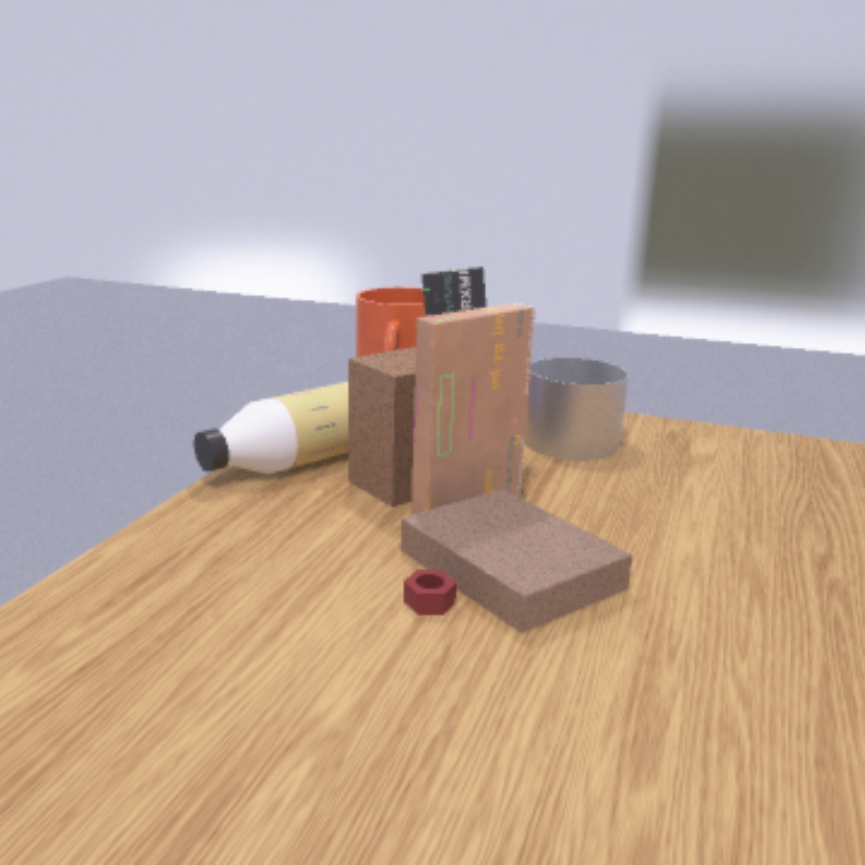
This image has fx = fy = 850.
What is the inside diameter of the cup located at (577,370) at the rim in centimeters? 7.8 centimeters
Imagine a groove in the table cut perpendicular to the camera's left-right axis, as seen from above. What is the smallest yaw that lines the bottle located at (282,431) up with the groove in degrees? 47°
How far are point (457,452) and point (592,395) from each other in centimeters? 16.7 centimeters
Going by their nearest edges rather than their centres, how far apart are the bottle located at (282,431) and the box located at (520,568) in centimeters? 13.4 centimeters
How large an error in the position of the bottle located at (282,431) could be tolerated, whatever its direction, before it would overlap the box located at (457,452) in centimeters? 11.1 centimeters
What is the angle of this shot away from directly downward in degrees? 70°
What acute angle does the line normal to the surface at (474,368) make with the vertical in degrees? 90°
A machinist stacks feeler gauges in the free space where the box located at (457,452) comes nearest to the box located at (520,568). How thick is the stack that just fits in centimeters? 0.8 centimeters
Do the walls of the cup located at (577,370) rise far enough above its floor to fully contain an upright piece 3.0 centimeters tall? yes
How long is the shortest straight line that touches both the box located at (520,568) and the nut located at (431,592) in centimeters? 0.8 centimeters
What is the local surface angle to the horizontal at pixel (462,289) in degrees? 78°
